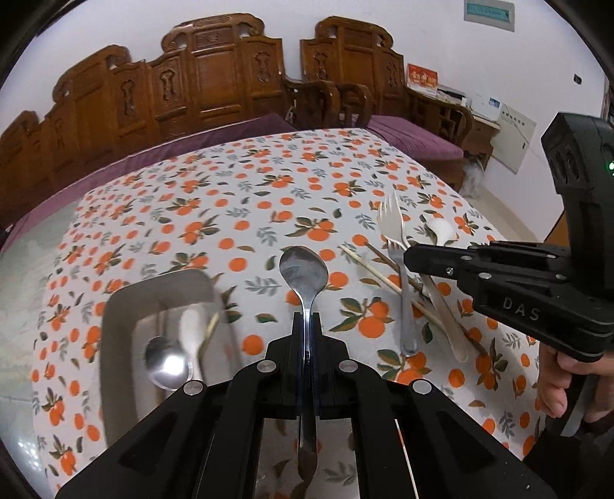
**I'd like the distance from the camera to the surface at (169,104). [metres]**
Maybe 0.817 m.

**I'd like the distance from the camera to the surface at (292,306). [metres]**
Maybe 0.239 m.

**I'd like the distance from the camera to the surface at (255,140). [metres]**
Maybe 0.539 m.

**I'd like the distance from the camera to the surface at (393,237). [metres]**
Maybe 0.169 m.

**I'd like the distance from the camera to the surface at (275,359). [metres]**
Maybe 0.088 m.

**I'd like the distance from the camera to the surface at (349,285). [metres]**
Maybe 0.258 m.

